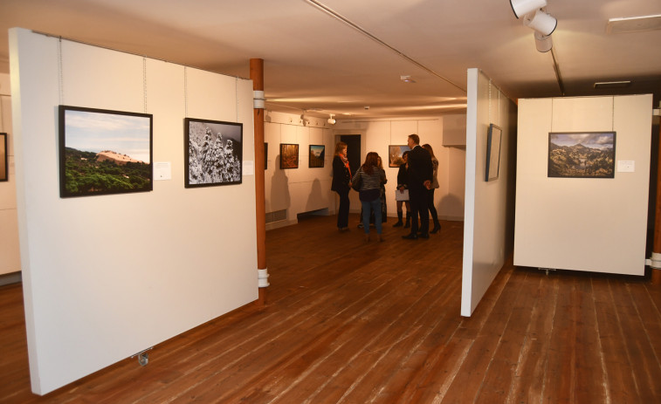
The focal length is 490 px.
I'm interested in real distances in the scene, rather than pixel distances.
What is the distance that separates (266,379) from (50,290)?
169 cm

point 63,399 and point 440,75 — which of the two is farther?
point 440,75

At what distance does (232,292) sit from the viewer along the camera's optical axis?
5254mm

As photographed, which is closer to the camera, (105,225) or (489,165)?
(105,225)

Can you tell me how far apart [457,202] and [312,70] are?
7793mm

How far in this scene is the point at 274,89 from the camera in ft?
27.3

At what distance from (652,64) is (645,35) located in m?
1.70

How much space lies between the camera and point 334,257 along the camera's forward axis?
8250 millimetres

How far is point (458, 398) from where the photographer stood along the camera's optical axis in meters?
3.51

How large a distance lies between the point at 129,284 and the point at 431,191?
7718 mm

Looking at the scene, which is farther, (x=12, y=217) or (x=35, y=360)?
(x=12, y=217)

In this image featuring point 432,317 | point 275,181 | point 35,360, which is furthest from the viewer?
point 275,181

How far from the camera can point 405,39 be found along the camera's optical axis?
477 centimetres

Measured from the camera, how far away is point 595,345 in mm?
4500

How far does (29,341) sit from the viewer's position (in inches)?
134

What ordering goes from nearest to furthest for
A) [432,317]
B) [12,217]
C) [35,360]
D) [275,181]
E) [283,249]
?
[35,360]
[432,317]
[12,217]
[283,249]
[275,181]

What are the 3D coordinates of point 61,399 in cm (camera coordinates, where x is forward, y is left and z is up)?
(351, 192, -141)

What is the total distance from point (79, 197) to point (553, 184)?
613 centimetres

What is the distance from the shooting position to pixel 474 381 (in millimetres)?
3771

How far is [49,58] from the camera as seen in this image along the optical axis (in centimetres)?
336

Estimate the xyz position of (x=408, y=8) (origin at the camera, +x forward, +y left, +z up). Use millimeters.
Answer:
(3742, -592, 1476)

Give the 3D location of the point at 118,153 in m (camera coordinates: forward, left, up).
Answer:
(3.87, 1.67, 0.38)

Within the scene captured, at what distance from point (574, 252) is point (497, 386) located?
4124mm
